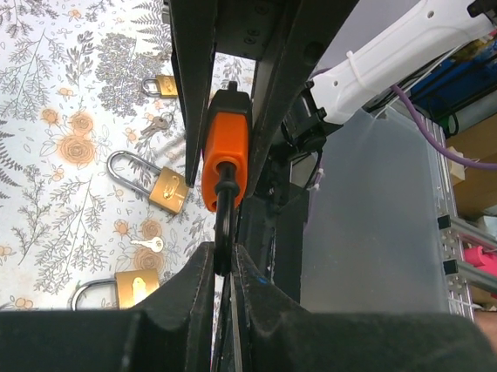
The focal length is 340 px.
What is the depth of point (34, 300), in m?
0.363
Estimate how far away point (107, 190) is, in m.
0.442
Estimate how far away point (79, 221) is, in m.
0.412
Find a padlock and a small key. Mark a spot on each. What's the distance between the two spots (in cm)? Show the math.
Padlock: pixel (169, 192), depth ≈ 46.5 cm
Small key: pixel (156, 243), depth ≈ 44.8 cm
Offset in the image plane ≈ 6.8 cm
Depth offset = 46.5 − 44.8 = 1.7 cm
Straight-line distance = √(offset in the image plane² + depth offset²) = √(6.8² + 1.7²) = 7.0 cm
